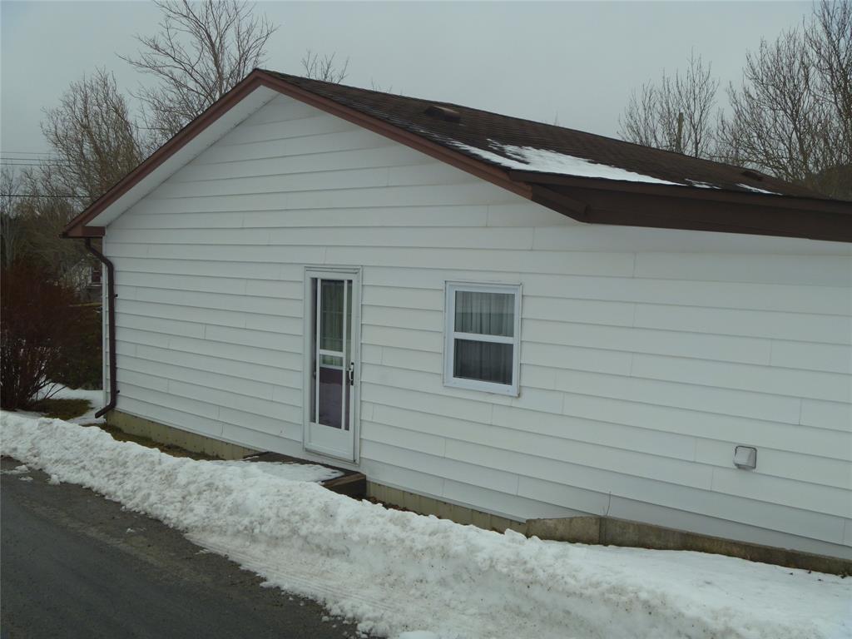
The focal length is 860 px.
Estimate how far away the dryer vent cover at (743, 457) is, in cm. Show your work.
Opposite edges: (745, 445), (745, 470)
Real size ≈ 18.3 cm
Apparent size = 470 - 445 = 25 px
Distance from the camera = focal length × real size / apparent size = 860 × 18.3 / 25 = 629.5 cm
